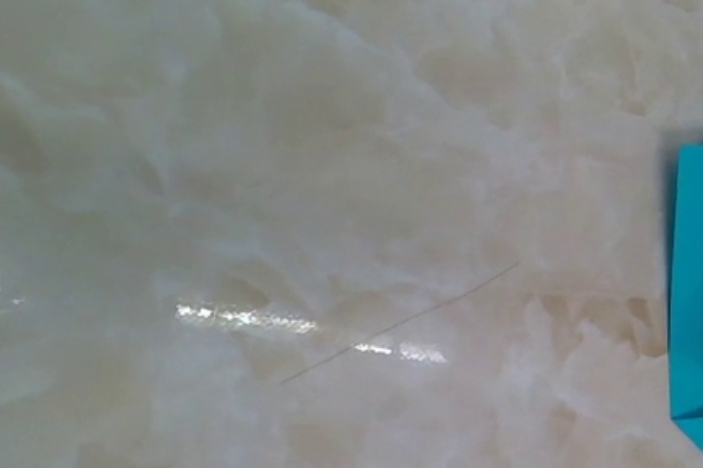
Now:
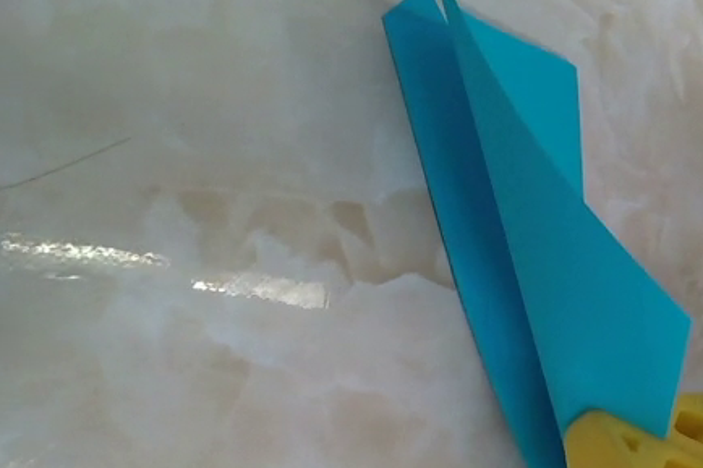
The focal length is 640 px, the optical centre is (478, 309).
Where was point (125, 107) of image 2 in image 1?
[517, 243]
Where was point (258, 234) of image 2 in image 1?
[584, 322]
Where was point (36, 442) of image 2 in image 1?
[462, 460]
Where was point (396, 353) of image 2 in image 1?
[665, 409]
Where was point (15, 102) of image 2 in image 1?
[466, 245]
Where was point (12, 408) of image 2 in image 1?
[452, 436]
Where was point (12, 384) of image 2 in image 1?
[453, 421]
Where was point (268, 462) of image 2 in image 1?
out of view
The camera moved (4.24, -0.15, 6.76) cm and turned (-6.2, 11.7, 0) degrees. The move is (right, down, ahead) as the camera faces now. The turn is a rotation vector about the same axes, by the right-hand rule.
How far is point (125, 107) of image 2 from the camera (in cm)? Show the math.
Same point in image 1: (517, 243)
Lens distortion: small
With the camera's turn undone = (517, 243) rotated by (6.2, -11.7, 0) degrees = (385, 171)
Shift in x = 385 − 125 = 260 px
Pixels from centre = 385 − 478 = -93 px
Depth = (focal length × move right − pixels from centre × move ahead) ÷ shift = (640 × 4.24 − (-93) × 6.76) ÷ 260 = (2713.6 − (-628.68)) ÷ 260 = 3342.28 ÷ 260 = 12.9 cm
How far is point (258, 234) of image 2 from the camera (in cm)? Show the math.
Same point in image 1: (584, 322)
Lens distortion: small
With the camera's turn undone = (584, 322) rotated by (6.2, -11.7, 0) degrees = (452, 253)
Shift in x = 452 − 258 = 194 px
Pixels from centre = 452 − 478 = -26 px
Depth = (focal length × move right − pixels from centre × move ahead) ÷ shift = (640 × 4.24 − (-26) × 6.76) ÷ 194 = (2713.6 − (-175.76)) ÷ 194 = 2889.36 ÷ 194 = 14.9 cm
